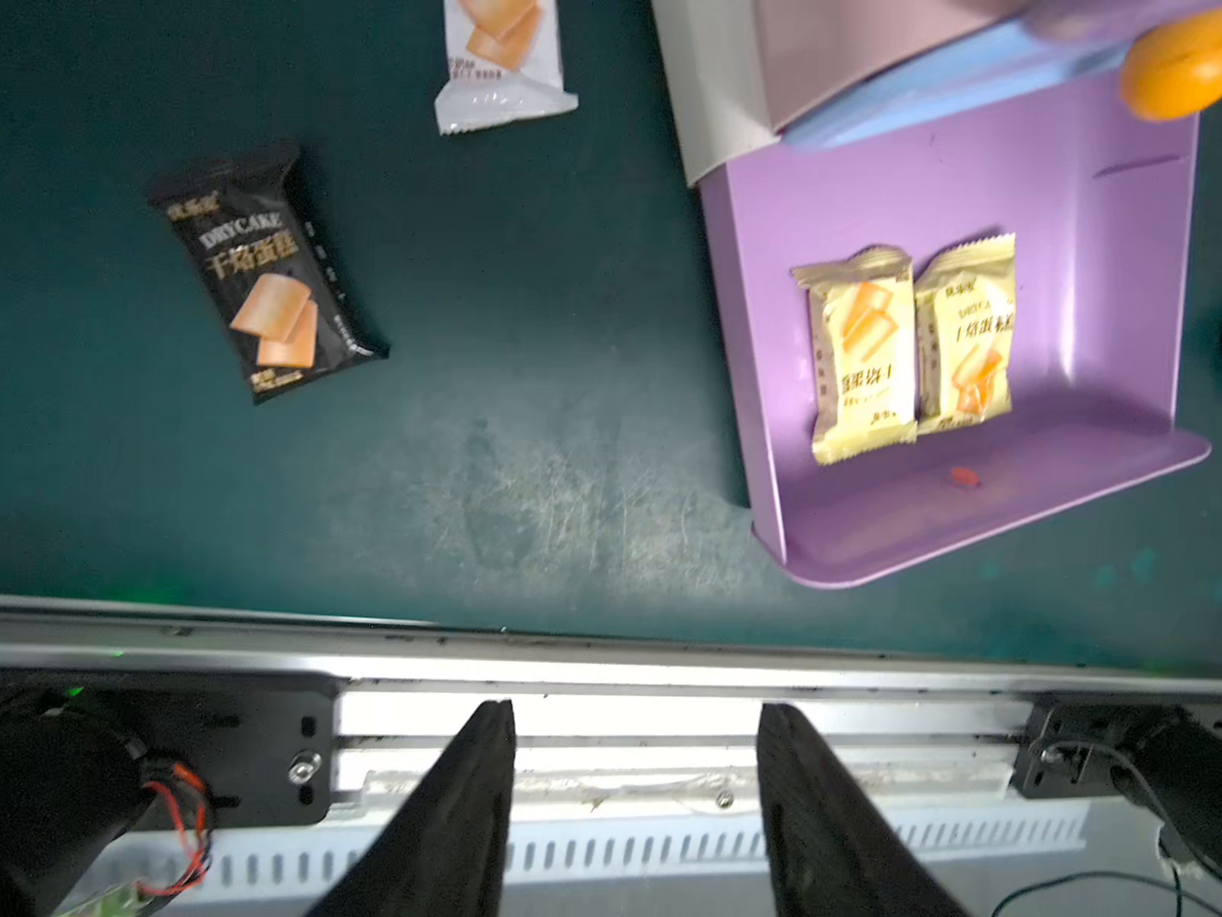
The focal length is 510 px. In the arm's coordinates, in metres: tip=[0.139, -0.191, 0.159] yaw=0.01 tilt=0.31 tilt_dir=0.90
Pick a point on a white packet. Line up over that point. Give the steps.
White packet: at (506, 84)
Where the gripper would land: (575, 487)
Gap right in the picture ≈ -0.021 m
Gap up in the picture ≈ 0.154 m
Picture right, in the arm's axes = (cos(yaw), sin(yaw)) = (cos(0.01), sin(0.01)) = (1.000, 0.010)
Picture up, in the arm's axes = (-sin(yaw), cos(yaw)) = (-0.010, 1.000)
Move = gap right * picture right + gap up * picture up = -0.021 * (1.000, 0.010) + 0.154 * (-0.010, 1.000) = (-0.023, 0.154) m
Goal = tip + move = (0.139, -0.191) + (-0.023, 0.154) = (0.116, -0.037) m
Length of the move = sqrt((-0.023)^2 + 0.154^2) = 0.156 m
Lined up before the move (within 0.02 m)? 0.156 >= 0.02, so no
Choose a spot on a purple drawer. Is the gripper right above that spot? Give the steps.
Purple drawer: at (1046, 166)
Where the gripper would land: (575, 487)
Gap right in the picture ≈ 0.226 m
Gap up in the picture ≈ 0.136 m
Picture right, in the arm's axes = (cos(yaw), sin(yaw)) = (cos(0.01), sin(0.01)) = (1.000, 0.010)
Picture up, in the arm's axes = (-sin(yaw), cos(yaw)) = (-0.010, 1.000)
Move = gap right * picture right + gap up * picture up = 0.226 * (1.000, 0.010) + 0.136 * (-0.010, 1.000) = (0.225, 0.138) m
Goal = tip + move = (0.139, -0.191) + (0.225, 0.138) = (0.364, -0.053) m
Length of the move = sqrt(0.225^2 + 0.138^2) = 0.264 m
Lined up (within 0.02 m)? 0.264 >= 0.02, so no
